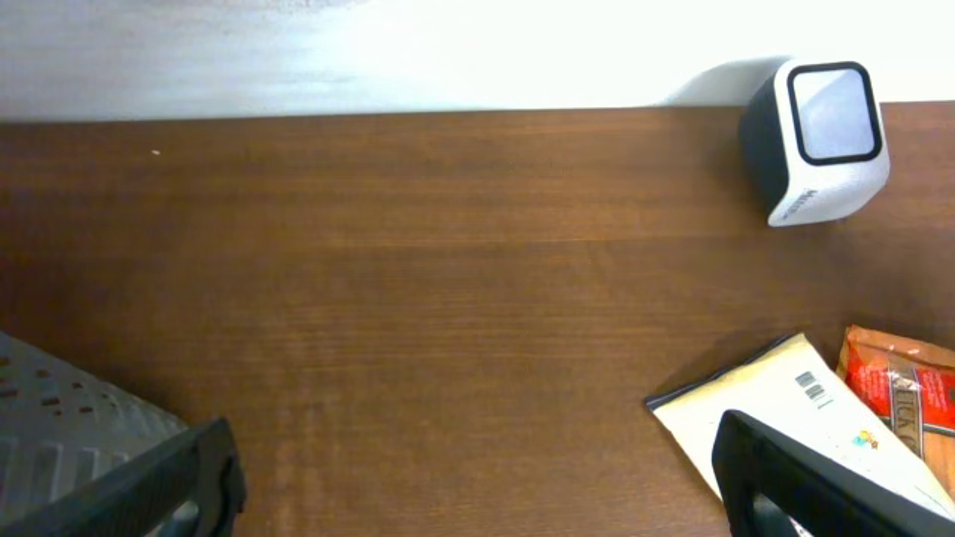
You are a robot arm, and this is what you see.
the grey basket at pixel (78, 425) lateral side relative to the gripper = left
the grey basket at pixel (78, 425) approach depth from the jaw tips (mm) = 93
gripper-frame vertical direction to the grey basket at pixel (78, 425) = down
